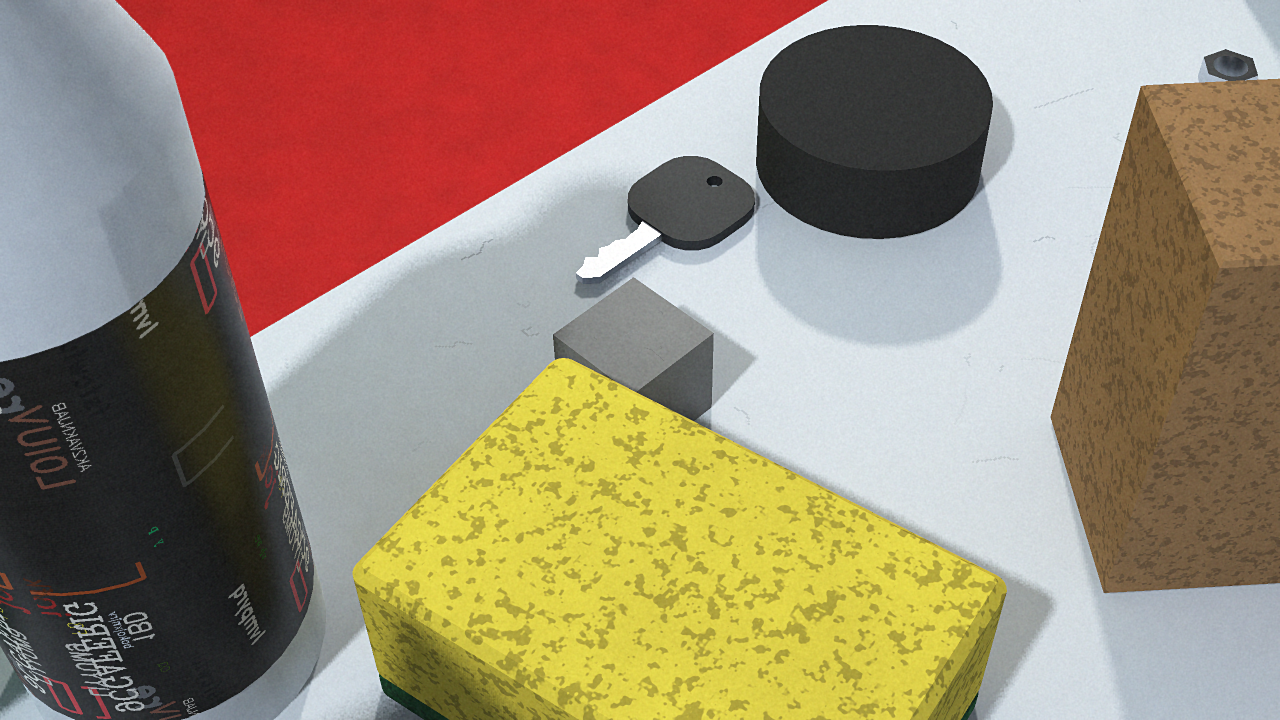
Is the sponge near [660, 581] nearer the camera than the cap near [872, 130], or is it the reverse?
the sponge

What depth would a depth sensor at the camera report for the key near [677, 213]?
approximately 388 millimetres

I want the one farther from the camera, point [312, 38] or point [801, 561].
point [312, 38]

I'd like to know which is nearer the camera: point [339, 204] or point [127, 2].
point [339, 204]

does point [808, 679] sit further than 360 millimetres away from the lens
no

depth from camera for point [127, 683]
approximately 271 millimetres

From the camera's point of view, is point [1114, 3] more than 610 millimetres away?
no

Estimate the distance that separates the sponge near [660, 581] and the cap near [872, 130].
approximately 152 millimetres

